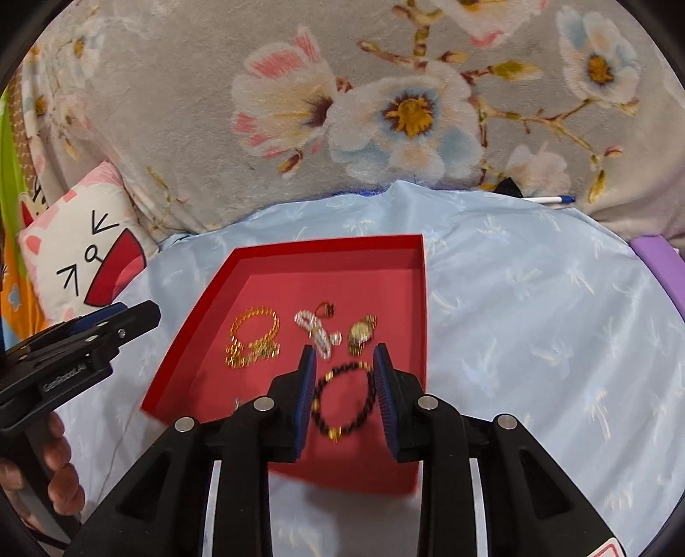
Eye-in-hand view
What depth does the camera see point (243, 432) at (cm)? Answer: It's 6.2 cm away.
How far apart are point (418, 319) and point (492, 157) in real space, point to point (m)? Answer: It comes to 0.279 m.
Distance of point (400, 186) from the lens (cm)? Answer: About 36.0 cm from the camera.
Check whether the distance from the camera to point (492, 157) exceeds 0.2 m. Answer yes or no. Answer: yes
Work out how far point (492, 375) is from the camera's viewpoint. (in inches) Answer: I'd say 7.6 in.
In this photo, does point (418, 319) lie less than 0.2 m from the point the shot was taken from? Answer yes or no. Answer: no
